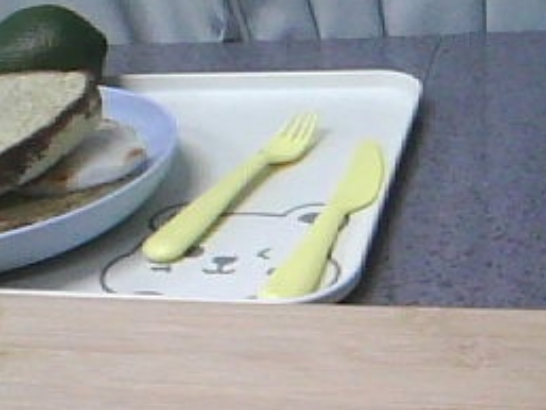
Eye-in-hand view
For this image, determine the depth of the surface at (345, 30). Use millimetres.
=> 764 mm.
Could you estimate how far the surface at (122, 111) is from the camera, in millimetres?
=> 609 mm.
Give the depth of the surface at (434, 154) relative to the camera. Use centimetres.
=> 57.4 cm.
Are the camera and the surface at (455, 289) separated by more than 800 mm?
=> Nope.
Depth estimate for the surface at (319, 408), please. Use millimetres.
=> 365 mm.
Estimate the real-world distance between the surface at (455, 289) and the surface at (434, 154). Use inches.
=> 5.5 in.
